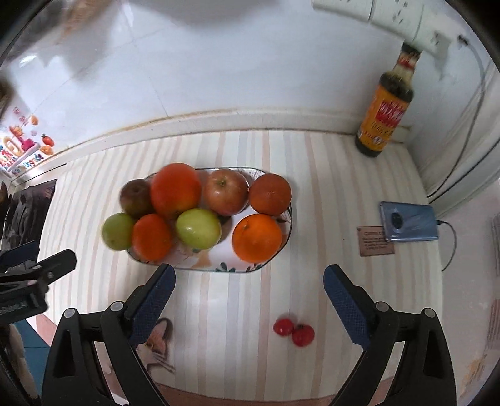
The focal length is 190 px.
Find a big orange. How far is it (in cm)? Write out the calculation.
Position in the image: (257, 234)
Endpoints: (232, 238), (281, 238)
Apparent size = 281 − 232 = 49 px
Physical size ≈ 5.8 cm
Depth = focal length × physical size / apparent size = 190 × 5.8 / 49 = 22.5 cm
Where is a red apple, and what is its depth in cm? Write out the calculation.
Position in the image: (226, 188)
Endpoints: (219, 214), (232, 170)
Apparent size = √((232 − 219)² + (214 − 170)²) = 46 px
Physical size ≈ 5.9 cm
Depth = focal length × physical size / apparent size = 190 × 5.9 / 46 = 24.4 cm
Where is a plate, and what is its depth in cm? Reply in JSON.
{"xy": [219, 258], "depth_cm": 25.8}
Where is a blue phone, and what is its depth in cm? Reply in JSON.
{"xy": [405, 221], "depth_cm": 26.2}
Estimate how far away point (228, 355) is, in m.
0.21
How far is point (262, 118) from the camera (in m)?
0.34
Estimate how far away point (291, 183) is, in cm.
31.0
